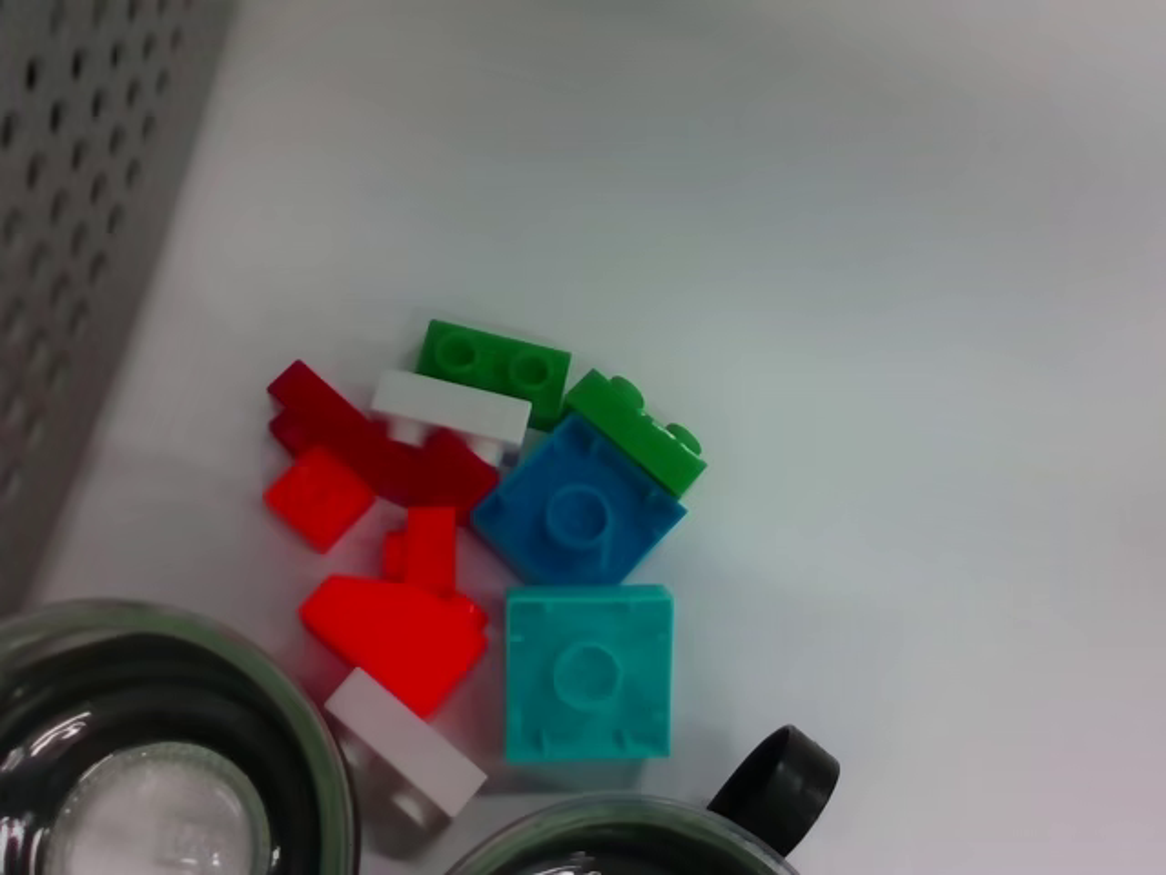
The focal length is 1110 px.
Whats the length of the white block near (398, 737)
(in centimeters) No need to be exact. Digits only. 3
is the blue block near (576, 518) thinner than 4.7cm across Yes.
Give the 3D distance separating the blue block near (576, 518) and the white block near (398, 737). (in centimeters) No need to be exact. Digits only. 6
